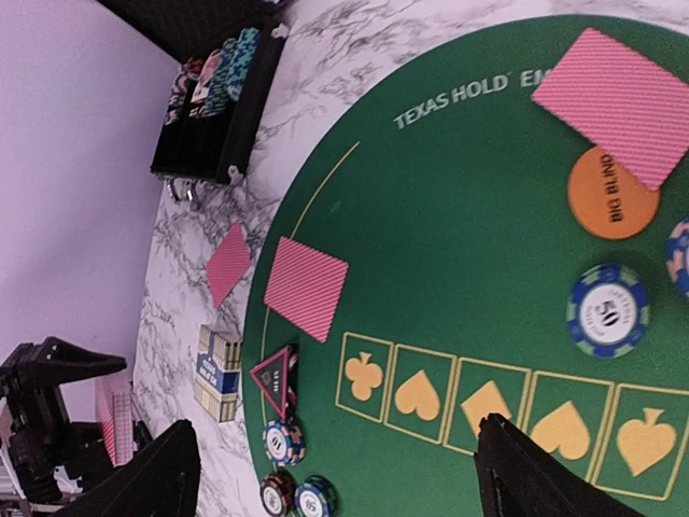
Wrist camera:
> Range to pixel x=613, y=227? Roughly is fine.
Roughly 14cm.
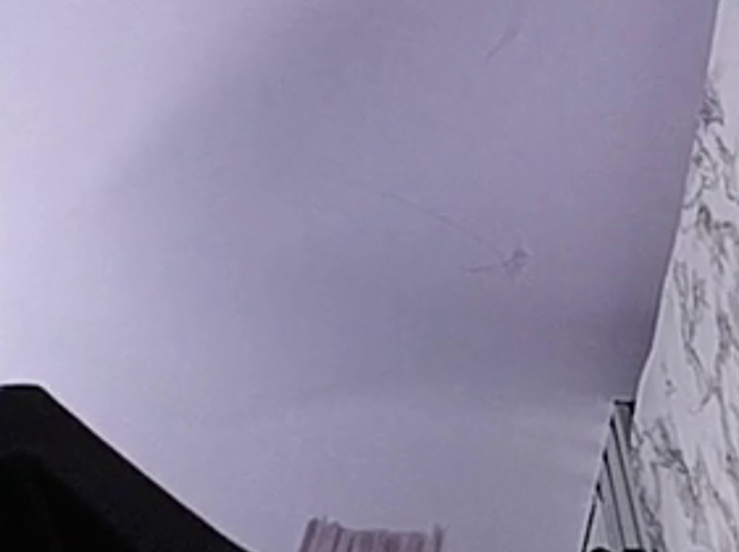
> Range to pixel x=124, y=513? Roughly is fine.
Roughly 10cm.
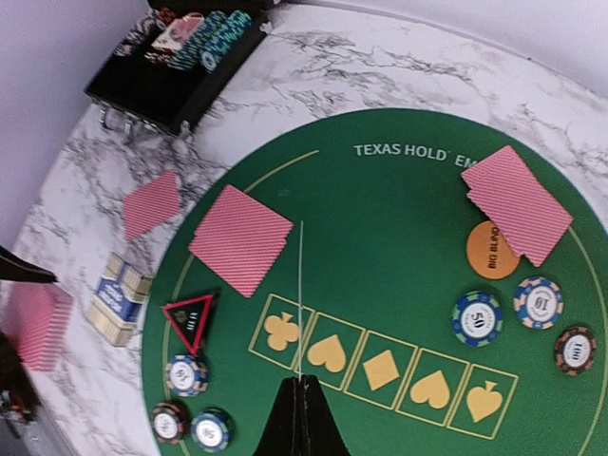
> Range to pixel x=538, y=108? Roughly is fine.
Roughly 26cm.
